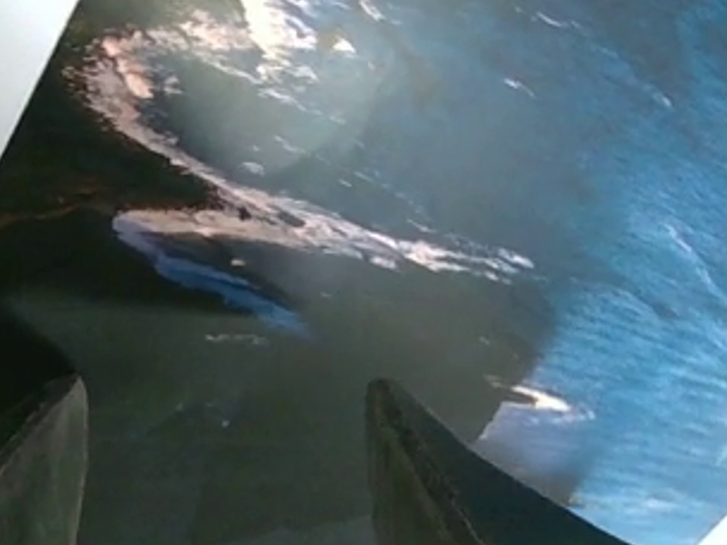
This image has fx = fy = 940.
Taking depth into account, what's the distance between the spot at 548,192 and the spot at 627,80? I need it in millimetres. Around 23 millimetres
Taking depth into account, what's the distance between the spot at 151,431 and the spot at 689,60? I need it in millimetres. Around 115 millimetres
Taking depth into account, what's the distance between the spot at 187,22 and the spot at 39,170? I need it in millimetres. Around 27 millimetres
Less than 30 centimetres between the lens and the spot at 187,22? Yes
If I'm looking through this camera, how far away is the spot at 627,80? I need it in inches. Around 6.6 inches
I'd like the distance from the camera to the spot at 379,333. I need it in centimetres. Around 17.3 centimetres
